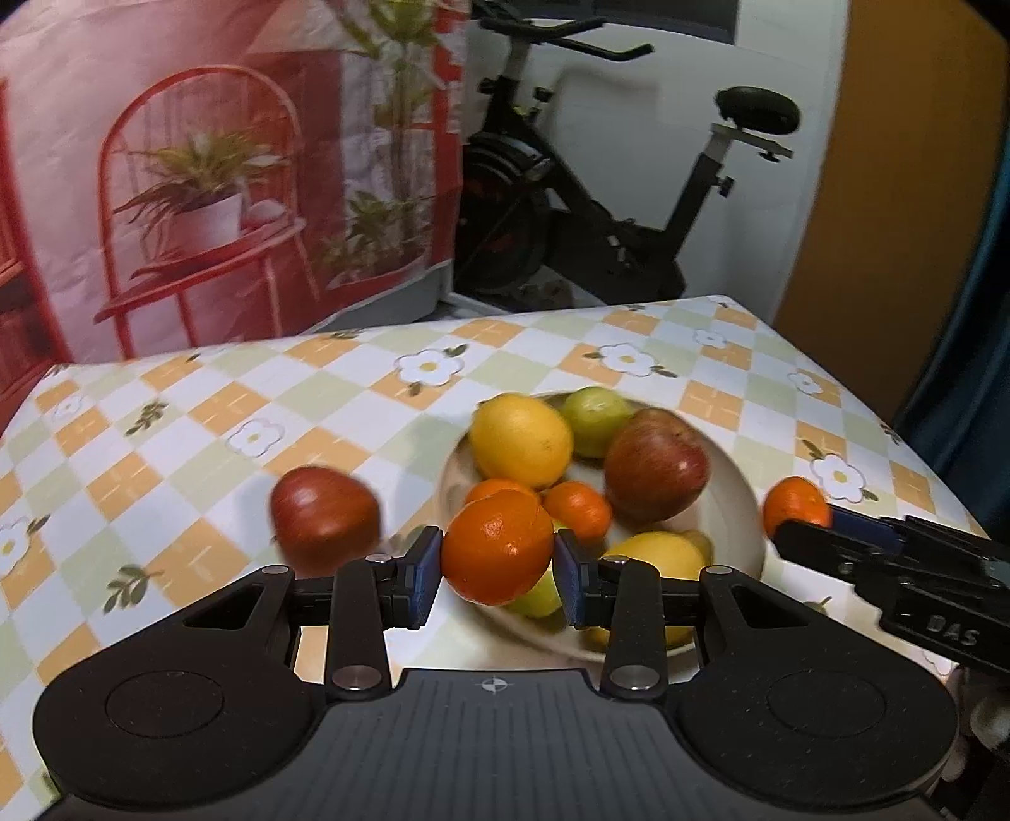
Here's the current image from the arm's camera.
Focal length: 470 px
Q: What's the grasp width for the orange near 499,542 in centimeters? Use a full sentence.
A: The orange near 499,542 is roughly 3.8 centimetres across.
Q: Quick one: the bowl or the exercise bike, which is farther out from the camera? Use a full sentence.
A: Of the exercise bike and the bowl, the one sitting further away is the exercise bike.
